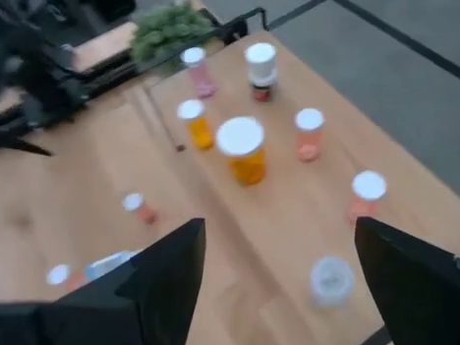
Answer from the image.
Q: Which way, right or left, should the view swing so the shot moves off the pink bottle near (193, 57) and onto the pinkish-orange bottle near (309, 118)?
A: right
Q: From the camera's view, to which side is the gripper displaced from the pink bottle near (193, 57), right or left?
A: right
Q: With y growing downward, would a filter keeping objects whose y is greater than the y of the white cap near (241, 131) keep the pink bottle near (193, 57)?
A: no
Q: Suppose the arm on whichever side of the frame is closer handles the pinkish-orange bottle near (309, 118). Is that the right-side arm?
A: yes
